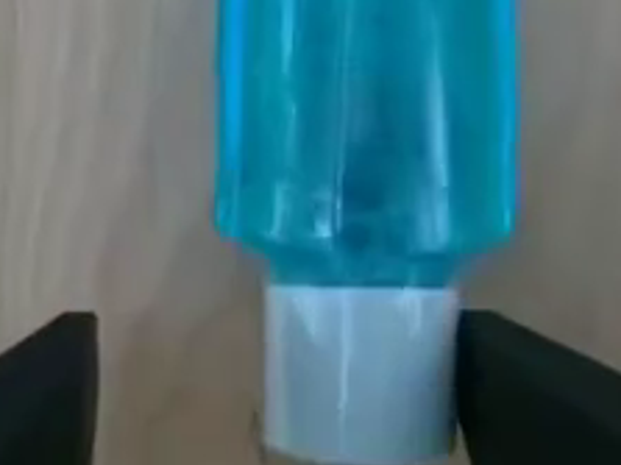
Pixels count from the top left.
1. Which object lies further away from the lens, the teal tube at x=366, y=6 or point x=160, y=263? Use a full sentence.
Ranking the teal tube at x=366, y=6 and point x=160, y=263 by depth, the farther comes out as point x=160, y=263.
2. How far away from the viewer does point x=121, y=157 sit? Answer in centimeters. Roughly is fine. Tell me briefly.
The range from the camera to point x=121, y=157 is 12 cm.
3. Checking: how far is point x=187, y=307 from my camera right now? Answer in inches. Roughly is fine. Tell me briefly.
The z-distance from the camera to point x=187, y=307 is 5 in.
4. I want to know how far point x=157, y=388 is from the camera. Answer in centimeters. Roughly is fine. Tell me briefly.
The depth of point x=157, y=388 is 12 cm.
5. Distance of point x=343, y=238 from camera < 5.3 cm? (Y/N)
N.
